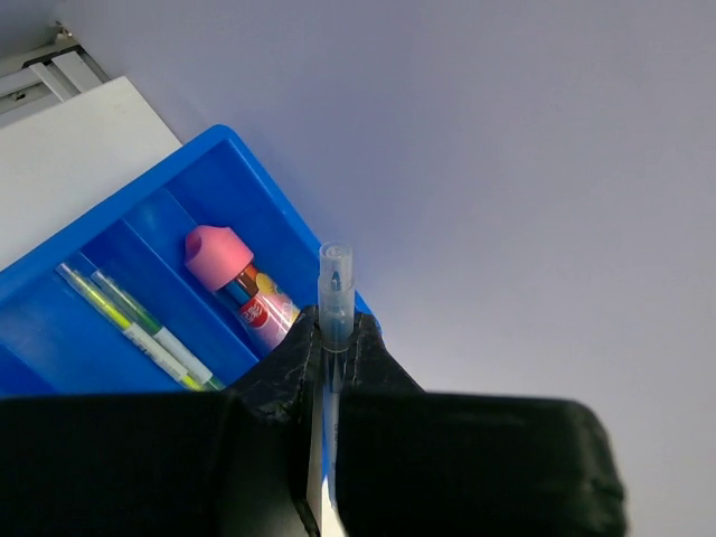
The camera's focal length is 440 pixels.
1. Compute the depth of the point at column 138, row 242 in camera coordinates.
roughly 244 millimetres
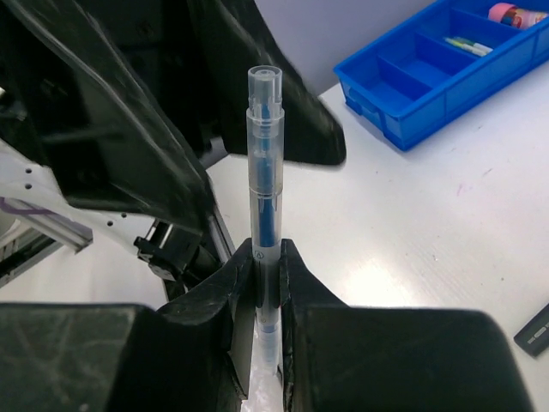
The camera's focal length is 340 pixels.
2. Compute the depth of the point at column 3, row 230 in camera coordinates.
roughly 901 millimetres
